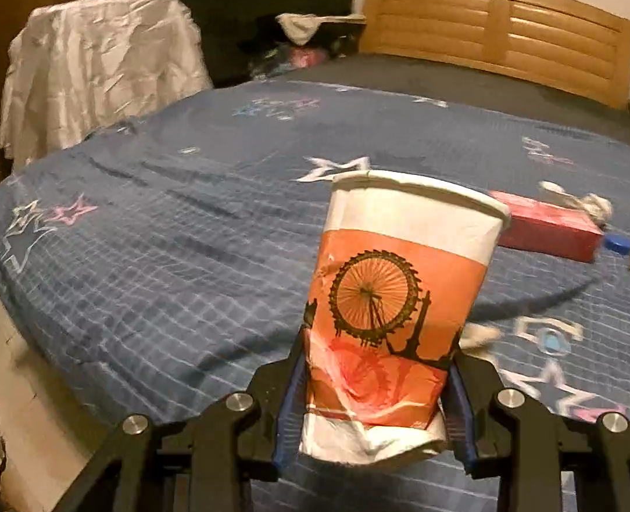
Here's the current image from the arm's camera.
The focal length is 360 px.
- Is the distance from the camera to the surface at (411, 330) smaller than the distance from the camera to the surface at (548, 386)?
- yes
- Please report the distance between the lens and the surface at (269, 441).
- approximately 71 mm
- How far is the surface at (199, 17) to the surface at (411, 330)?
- approximately 1856 mm
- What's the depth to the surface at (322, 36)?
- approximately 1575 mm
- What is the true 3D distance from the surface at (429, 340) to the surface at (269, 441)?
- approximately 48 mm
